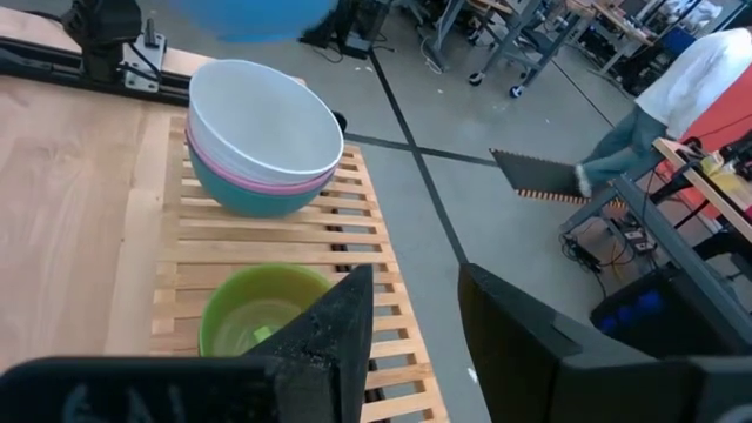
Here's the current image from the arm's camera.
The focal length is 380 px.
Query: How far must I push the gripper forward so the fingertips line up with the pink bowl seen at (277,189)?
1. 376 mm 2. 229 mm 3. 139 mm 4. 84 mm
Result: 2.
Query: Distance, please: fingertips to the white bowl seen at (264,128).
1. 97 mm 2. 51 mm 3. 187 mm 4. 358 mm
Result: 4.
Query: Is the fingertip distance to the teal bowl seen at (249,203) shorter than 700 mm?
1. Yes 2. No
Result: 1.
Query: Need the left-right offset of the pink bowl seen at (277,189) wrt the fingertips.
1. right: 101 mm 2. left: 101 mm
Result: 2.
